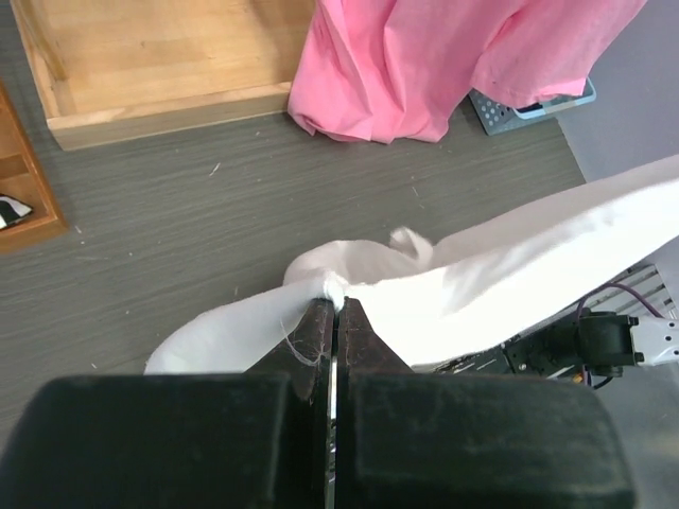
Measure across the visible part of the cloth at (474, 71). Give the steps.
True span ≈ 38.1 cm
Endpoints: (297, 71), (588, 71)
Span in the image = 588 - 297 = 291 px
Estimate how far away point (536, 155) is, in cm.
78.1
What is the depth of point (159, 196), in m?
0.55
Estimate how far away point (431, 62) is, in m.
0.63
